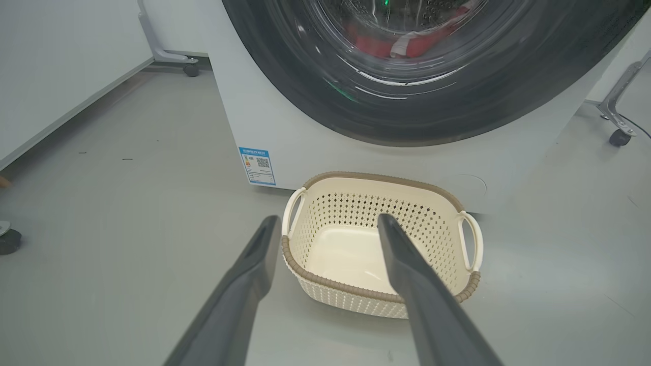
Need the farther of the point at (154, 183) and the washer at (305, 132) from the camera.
the point at (154, 183)
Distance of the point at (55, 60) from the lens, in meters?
approx. 0.627 meters
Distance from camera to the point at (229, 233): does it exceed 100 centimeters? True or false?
false
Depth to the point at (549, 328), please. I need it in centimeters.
approx. 36.9 centimeters
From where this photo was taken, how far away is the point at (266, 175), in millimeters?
approx. 520 millimeters
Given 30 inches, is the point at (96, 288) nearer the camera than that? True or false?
true
